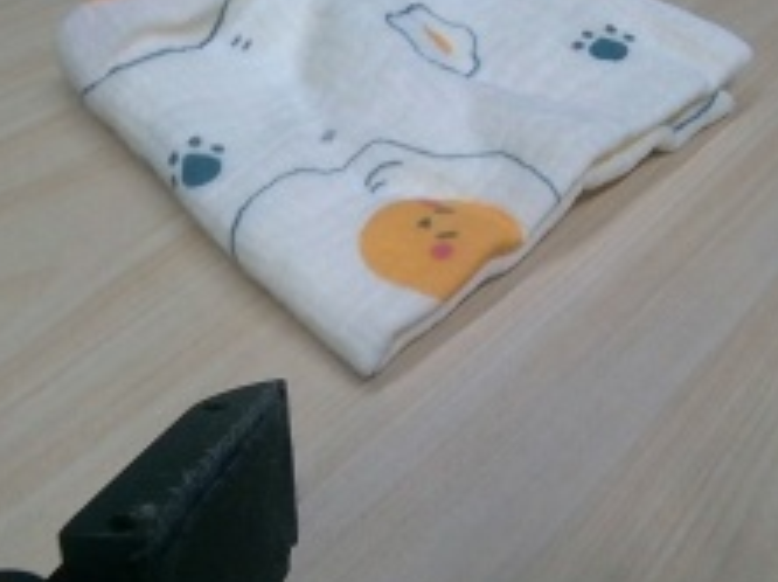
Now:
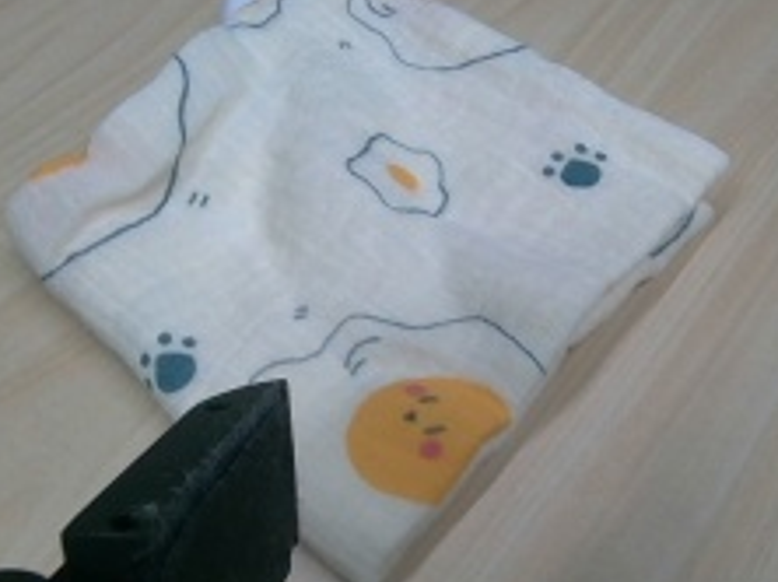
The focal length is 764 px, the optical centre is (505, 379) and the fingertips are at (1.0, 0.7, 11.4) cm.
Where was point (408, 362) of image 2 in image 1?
[427, 185]
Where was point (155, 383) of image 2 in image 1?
[180, 179]
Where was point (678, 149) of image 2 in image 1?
[703, 37]
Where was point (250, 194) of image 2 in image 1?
[291, 46]
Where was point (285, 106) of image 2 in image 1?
out of view
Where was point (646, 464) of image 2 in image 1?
[653, 298]
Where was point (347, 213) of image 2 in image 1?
[382, 54]
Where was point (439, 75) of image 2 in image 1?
out of view
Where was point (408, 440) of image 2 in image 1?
[420, 241]
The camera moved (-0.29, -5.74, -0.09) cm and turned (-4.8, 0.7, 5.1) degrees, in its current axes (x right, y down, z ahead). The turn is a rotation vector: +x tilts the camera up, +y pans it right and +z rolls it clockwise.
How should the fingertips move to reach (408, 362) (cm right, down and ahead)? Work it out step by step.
Match in image 1: (427, 185)
Lens distortion: small
Corrected for the turn = (427, 185) rotated by (4.8, -0.7, -5.1) degrees = (395, 123)
Parallax in y = 123 - 362 = -239 px
Pixels from centre = 123 - 379 = -256 px
Depth = (focal length * move down - pixels from centre * move ahead) / parallax = (764 * (-5.74) - (-256) * (-0.09)) / (-239) = (-4385.36 - 23.04) / (-239) = -4408.4 / (-239) = 18.4 cm
Right of the camera = (x - centre x) * depth / focal length = (408 - 505) * 18.4 / 764 = -2.3 cm
Down from the camera = (y - centre y) * depth / focal length = (362 - 379) * 18.4 / 764 = -0.4 cm
From the fingertips = (right, down, depth) - fingertips = (-2.3, -0.4, 18.4) - (1.0, 0.7, 11.4) = (-3.3, -1.1, 7.0) cm
Between the fingers? no
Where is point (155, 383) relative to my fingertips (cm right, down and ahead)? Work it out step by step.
Match in image 1: (180, 179)
Lens distortion: small
Corrected for the turn = (180, 179) rotated by (4.8, -0.7, -5.1) degrees = (141, 139)
Parallax in y = 139 - 383 = -244 px
Pixels from centre = 139 - 379 = -240 px
Depth = (focal length * move down - pixels from centre * move ahead) / parallax = (764 * (-5.74) - (-240) * (-0.09)) / (-244) = (-4385.36 - 21.6) / (-244) = -4406.96 / (-244) = 18.1 cm
Right of the camera = (x - centre x) * depth / focal length = (155 - 505) * 18.1 / 764 = -8.3 cm
Down from the camera = (y - centre y) * depth / focal length = (383 - 379) * 18.1 / 764 = 0.1 cm
From the fingertips = (right, down, depth) - fingertips = (-8.3, 0.1, 18.1) - (1.0, 0.7, 11.4) = (-9.3, -0.6, 6.7) cm
Between the fingers? no
